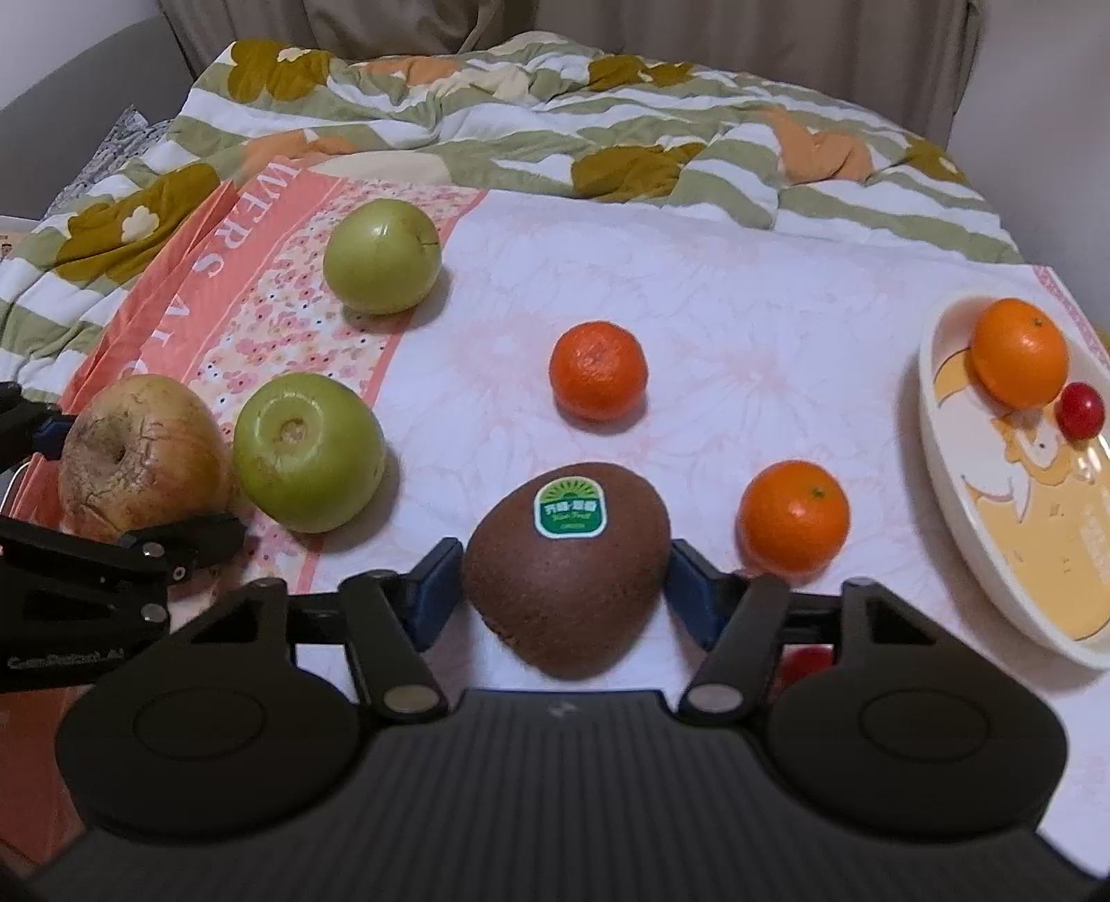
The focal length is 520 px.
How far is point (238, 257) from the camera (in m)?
0.274
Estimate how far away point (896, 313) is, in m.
0.235
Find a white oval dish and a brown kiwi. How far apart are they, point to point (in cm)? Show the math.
White oval dish: at (972, 527), depth ~ 13.2 cm
Brown kiwi: at (567, 561), depth ~ 11.6 cm
Difference across the image ~ 13.8 cm
Depth difference = 13.2 - 11.6 = 1.6 cm
Distance = sqrt(difference across the image**2 + depth difference**2) = sqrt(13.8**2 + 1.6**2) = 13.9 cm
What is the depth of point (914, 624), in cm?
6.7
